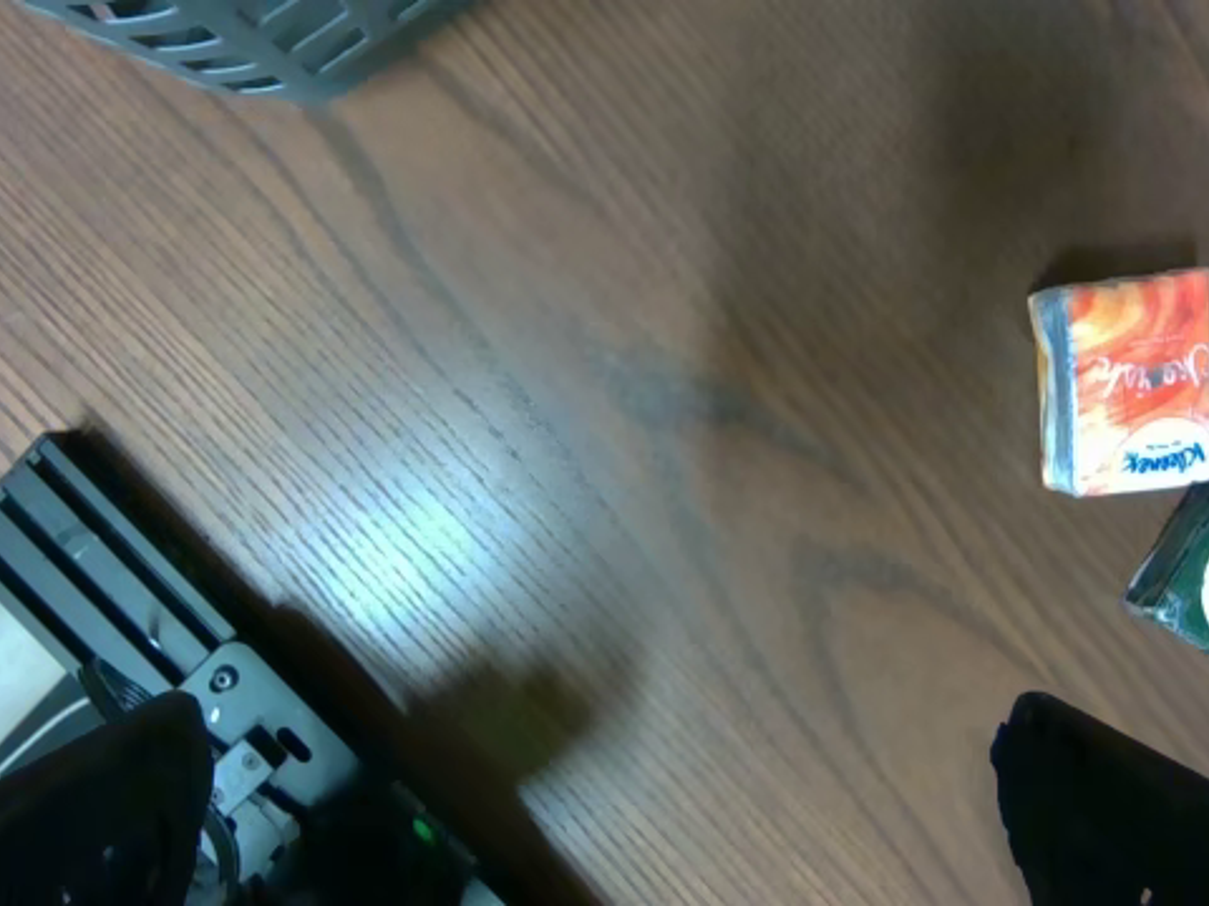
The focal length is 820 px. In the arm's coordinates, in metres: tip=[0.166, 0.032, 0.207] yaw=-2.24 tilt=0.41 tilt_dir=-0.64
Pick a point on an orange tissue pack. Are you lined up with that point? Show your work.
Orange tissue pack: pixel (1124, 328)
Spot straight below the gripper: (599, 514)
Error right in the image ~ 0.175 m
Error up in the image ~ 0.069 m
Image right, in the arm's axes = (cos(yaw), sin(yaw)) = (cos(-2.24), sin(-2.24)) = (-0.620, -0.784)
Image up, in the arm's axes = (-sin(yaw), cos(yaw)) = (0.784, -0.620)
Move = error right * image right + error up * image up = 0.175 * (-0.620, -0.784) + 0.069 * (0.784, -0.620) = (-0.054, -0.180) m
Goal = tip + move = (0.166, 0.032) + (-0.054, -0.180) = (0.112, -0.148) m
Distance to move = sqrt((-0.054)**2 + (-0.180)**2) = 0.188 m
Lined up (within 0.02 m)? 0.188 >= 0.02, so no
